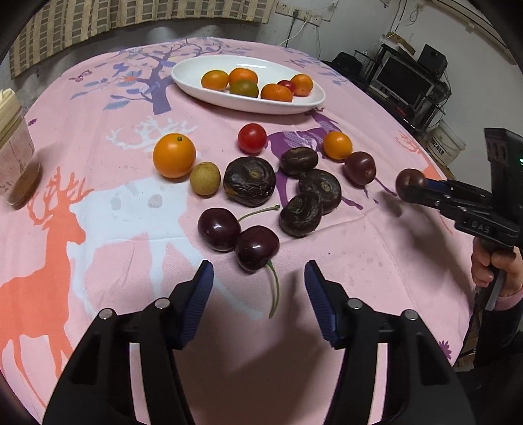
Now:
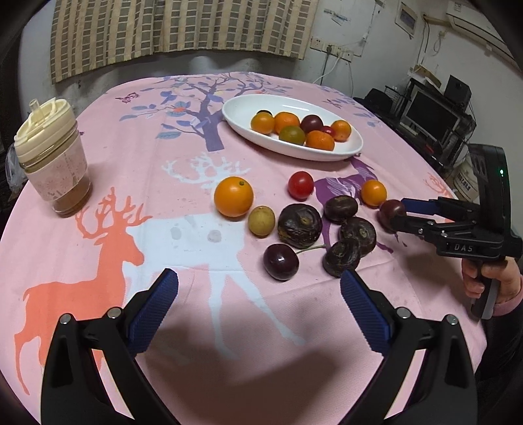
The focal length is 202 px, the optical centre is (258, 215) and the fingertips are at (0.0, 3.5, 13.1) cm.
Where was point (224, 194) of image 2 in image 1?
[162, 153]
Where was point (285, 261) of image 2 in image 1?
[223, 229]
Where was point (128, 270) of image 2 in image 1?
[72, 251]
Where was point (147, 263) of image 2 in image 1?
[88, 240]
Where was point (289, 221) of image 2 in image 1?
[235, 176]
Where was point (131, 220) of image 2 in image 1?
[74, 197]
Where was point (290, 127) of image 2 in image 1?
[242, 81]
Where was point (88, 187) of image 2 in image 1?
[37, 172]
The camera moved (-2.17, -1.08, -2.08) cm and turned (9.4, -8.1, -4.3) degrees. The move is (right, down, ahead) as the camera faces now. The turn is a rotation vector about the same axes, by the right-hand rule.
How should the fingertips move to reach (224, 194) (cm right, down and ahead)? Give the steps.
Match in image 1: (162, 153)
Lens distortion: too large to triangulate
Estimated depth ≈ 17.4 cm
Right of the camera = (x - centre x) · depth / focal length = (224 - 258) · 17.4 / 202 = -2.9 cm
Down from the camera = (y - centre y) · depth / focal length = (194 - 215) · 17.4 / 202 = -1.8 cm
From the fingertips = (right, down, depth) - fingertips = (-2.9, -1.8, 17.4) - (0.0, 3.5, 13.1) = (-2.9, -5.3, 4.3) cm
Would the fingertips close on that exact spot? no
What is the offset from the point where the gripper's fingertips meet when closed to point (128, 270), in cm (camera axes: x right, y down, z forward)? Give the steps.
Match in image 1: (72, 251)
Lens distortion: too large to triangulate
Estimated depth ≈ 13.8 cm
Right of the camera ≈ -10.9 cm
Down from the camera ≈ 4.6 cm
From the fingertips = (right, down, depth) - fingertips = (-10.9, 4.6, 13.8) - (0.0, 3.5, 13.1) = (-10.9, 1.1, 0.7) cm
Would the fingertips close on that exact spot? no
